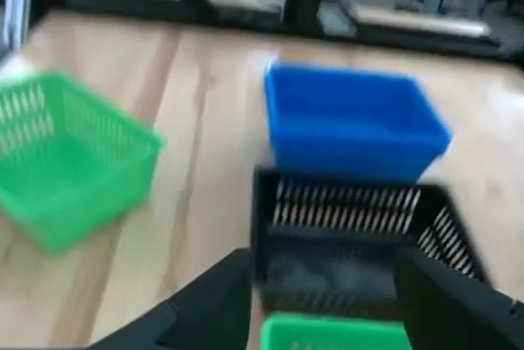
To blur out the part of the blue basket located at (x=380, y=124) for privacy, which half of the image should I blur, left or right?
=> Right
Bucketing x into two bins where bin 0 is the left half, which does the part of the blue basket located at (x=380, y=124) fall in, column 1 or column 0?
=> Column 1
